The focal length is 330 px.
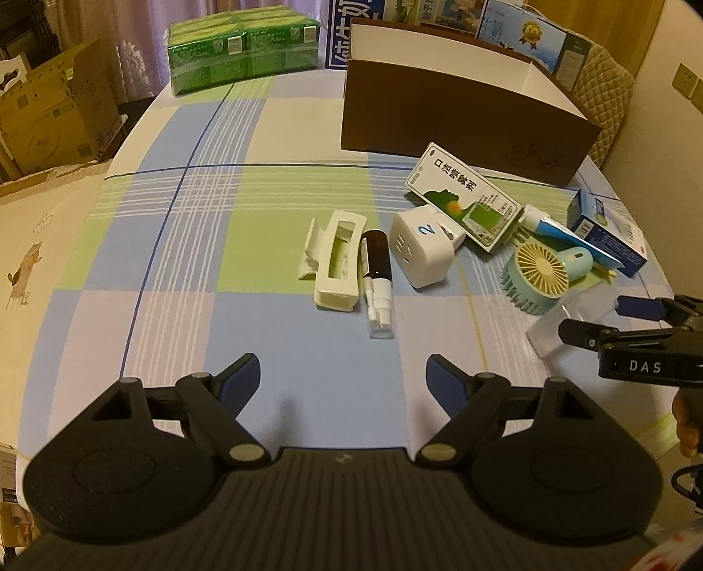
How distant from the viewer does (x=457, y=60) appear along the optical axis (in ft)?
1.507

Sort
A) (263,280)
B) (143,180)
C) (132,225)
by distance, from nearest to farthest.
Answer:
1. (263,280)
2. (132,225)
3. (143,180)

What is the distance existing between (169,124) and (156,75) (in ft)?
4.454

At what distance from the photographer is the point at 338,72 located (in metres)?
0.520

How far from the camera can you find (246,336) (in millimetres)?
241

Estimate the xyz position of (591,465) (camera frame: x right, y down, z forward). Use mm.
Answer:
(51, 38, 45)

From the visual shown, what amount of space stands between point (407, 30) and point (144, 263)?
519 mm

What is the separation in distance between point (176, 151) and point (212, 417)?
0.400 meters

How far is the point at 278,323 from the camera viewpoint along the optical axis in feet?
0.817

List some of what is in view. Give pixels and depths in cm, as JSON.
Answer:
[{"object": "brown spray bottle", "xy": [378, 272], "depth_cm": 26.1}, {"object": "white clip", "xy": [335, 259], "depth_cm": 26.0}, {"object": "checked tablecloth", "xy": [220, 263], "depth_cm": 27.6}]

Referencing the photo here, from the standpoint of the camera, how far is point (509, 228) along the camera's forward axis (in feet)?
0.930

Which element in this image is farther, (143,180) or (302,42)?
(302,42)

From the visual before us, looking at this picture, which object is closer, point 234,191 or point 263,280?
point 263,280

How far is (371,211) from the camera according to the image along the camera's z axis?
327mm

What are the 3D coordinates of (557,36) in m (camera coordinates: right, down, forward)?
(0.382, -0.434, 0.365)

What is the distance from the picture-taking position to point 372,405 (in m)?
0.220

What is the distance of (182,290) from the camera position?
258mm

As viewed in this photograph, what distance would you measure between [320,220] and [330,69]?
39.9 cm
